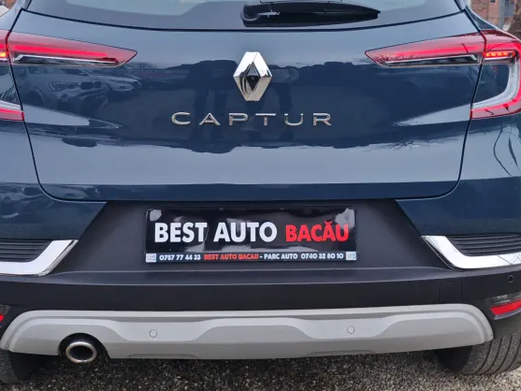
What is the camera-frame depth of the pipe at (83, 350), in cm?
195.0
